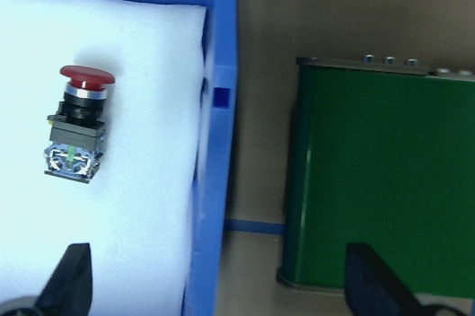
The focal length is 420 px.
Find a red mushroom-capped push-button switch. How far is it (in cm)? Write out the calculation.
Pixel: (89, 78)
Edge pixels: (61, 73), (113, 83)
Span in the image = √((113 - 61)² + (83 - 73)²) = 53 px
Actual span ≈ 3.7 cm
Distance = focal length · actual span / span in the image = 420 · 3.7 / 53 = 29.3 cm
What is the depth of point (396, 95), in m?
0.315
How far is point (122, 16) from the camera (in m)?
0.309
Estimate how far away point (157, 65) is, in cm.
31.5
